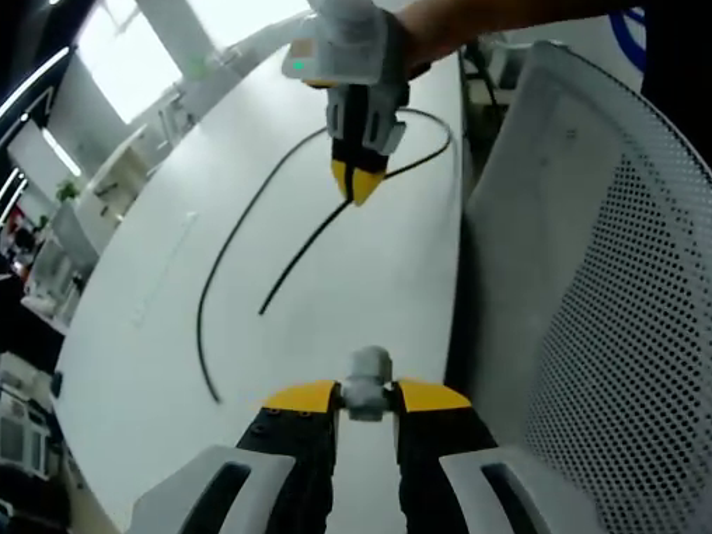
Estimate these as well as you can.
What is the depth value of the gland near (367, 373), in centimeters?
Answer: 12.1 cm
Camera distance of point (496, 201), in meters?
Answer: 0.268 m
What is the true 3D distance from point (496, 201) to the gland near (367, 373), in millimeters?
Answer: 229 mm
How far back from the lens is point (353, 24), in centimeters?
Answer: 14.9 cm
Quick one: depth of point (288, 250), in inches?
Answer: 17.1 in
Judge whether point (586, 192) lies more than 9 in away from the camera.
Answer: no
